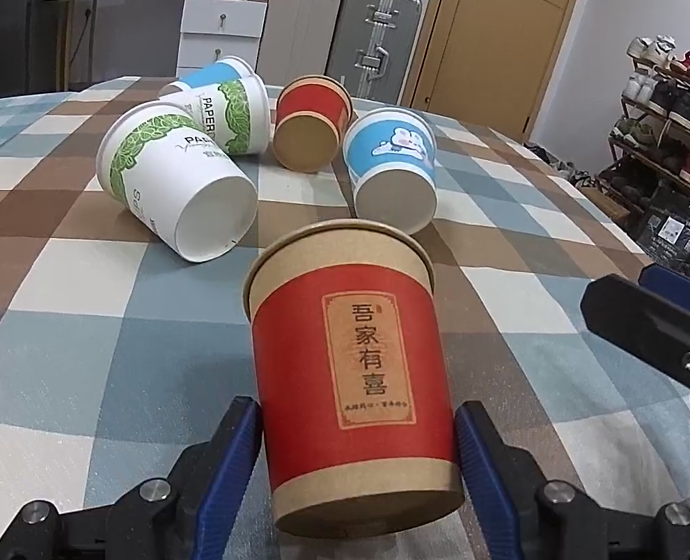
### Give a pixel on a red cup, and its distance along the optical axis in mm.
<350, 375>, 107 mm

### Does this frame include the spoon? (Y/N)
N.

